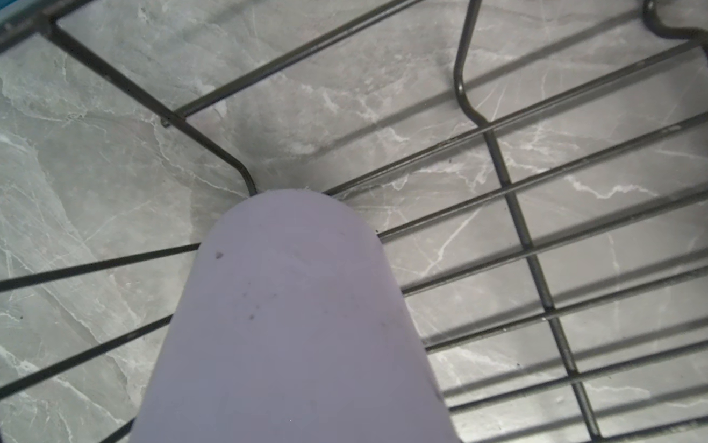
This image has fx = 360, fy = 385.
Operator: distance from camera to the surface at <442, 354>?
A: 128 millimetres
B: 183 millimetres
Robot: B: 183 millimetres
Operator: At what distance from the camera does the surface at <15, 103> appear?
A: 130 millimetres
B: 196 millimetres
Robot: B: 196 millimetres
Operator: What is the distance between the surface at <18, 365> and the surface at <33, 102>, measured point to point?
A: 66 millimetres
B: 154 millimetres
C: 101 millimetres
D: 235 millimetres
Robot: B: 154 millimetres
